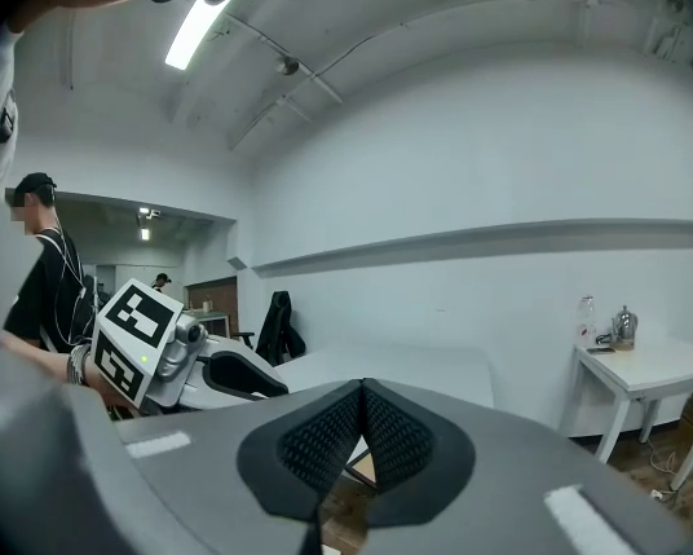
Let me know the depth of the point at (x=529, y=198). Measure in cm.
77.3

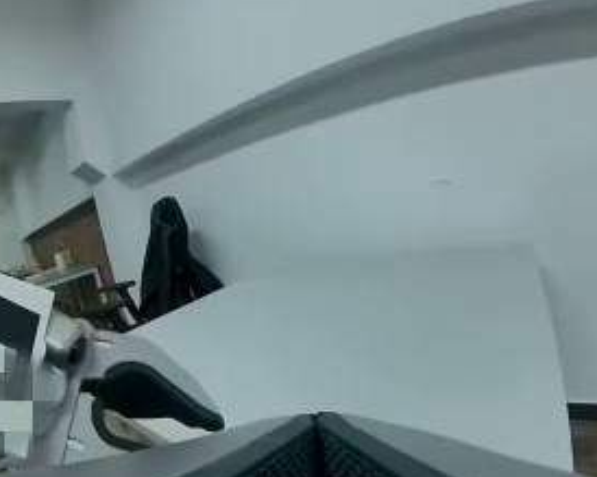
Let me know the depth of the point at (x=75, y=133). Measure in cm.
236.1

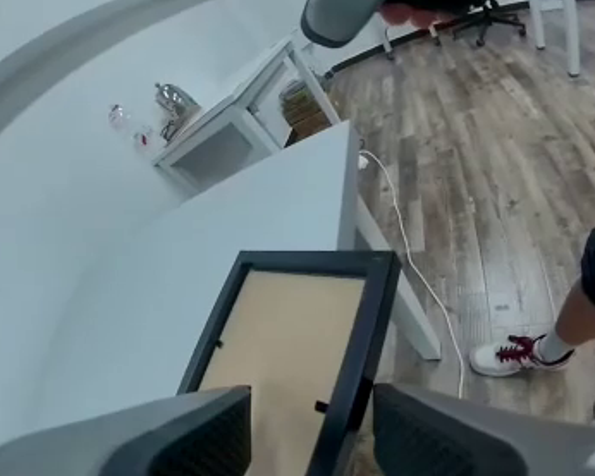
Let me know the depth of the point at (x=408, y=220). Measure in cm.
105.5

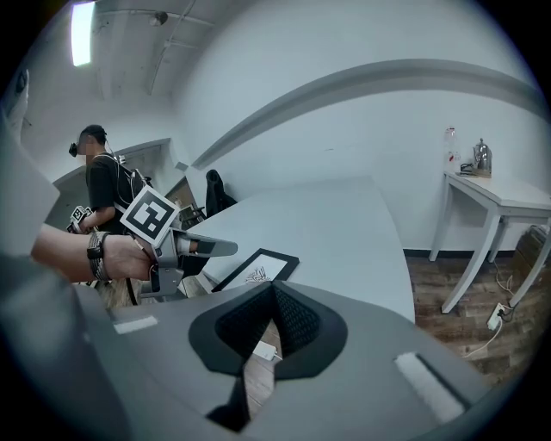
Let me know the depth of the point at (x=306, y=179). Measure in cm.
115.1

